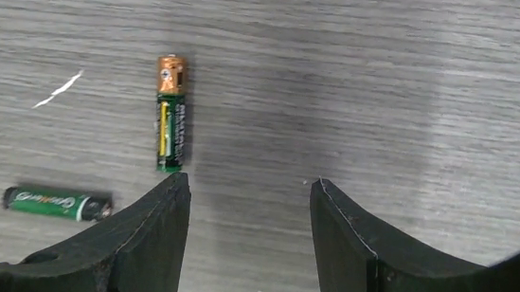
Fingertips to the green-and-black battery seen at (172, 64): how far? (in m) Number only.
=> 0.052
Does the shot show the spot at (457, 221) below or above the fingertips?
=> below
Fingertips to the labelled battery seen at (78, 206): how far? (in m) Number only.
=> 0.068
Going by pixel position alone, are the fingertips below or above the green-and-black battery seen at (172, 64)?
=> below
